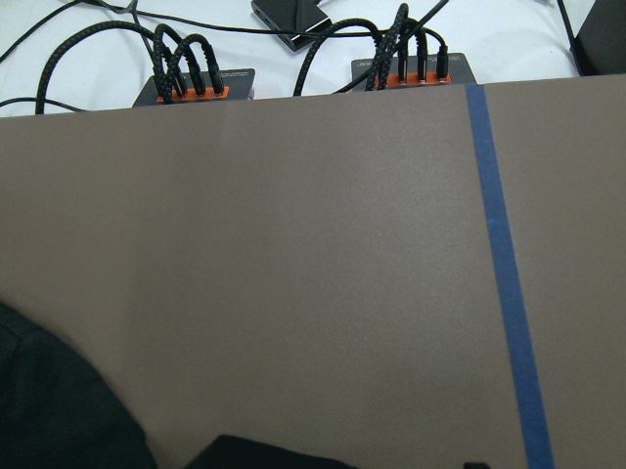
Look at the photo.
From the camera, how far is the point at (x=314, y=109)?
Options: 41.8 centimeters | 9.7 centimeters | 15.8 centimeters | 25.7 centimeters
25.7 centimeters
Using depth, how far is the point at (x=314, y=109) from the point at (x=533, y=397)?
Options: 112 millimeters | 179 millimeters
179 millimeters
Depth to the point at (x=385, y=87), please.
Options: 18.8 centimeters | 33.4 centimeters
33.4 centimeters
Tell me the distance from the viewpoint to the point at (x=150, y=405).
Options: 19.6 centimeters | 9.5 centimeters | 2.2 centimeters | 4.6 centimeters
19.6 centimeters
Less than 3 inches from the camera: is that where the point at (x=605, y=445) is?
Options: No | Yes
No
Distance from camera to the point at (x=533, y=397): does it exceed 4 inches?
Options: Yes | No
Yes
